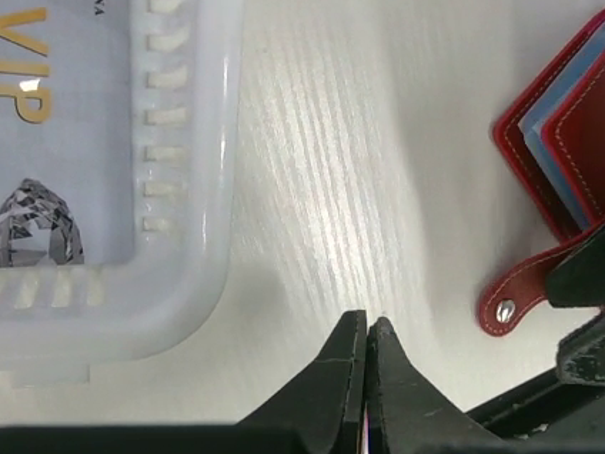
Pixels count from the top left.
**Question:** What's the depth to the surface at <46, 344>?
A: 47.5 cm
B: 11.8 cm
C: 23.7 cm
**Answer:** B

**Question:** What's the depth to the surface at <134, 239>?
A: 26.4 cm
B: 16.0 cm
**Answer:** B

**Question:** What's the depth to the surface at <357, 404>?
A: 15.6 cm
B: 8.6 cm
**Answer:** B

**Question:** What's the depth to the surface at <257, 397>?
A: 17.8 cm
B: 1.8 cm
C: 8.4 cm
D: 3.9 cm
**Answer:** A

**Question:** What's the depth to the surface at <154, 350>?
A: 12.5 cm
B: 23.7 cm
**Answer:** A

